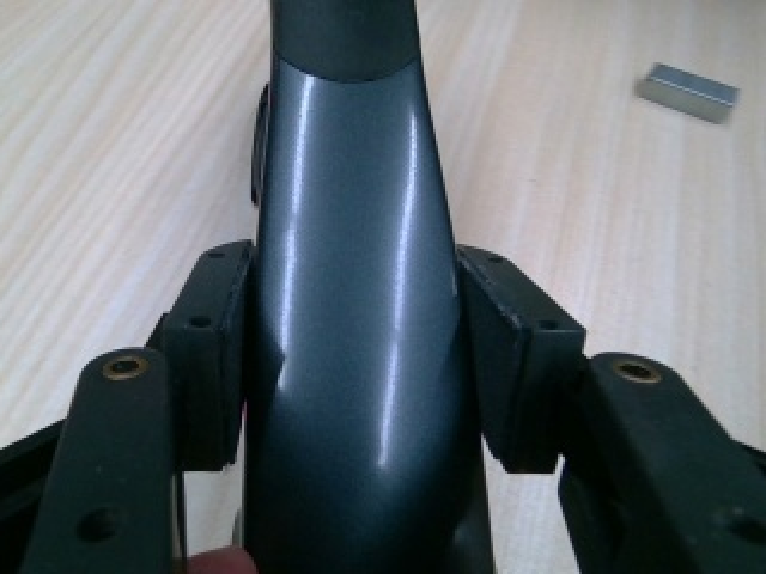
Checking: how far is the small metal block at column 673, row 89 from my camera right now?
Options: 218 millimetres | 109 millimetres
218 millimetres
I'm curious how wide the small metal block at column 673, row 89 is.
15 millimetres
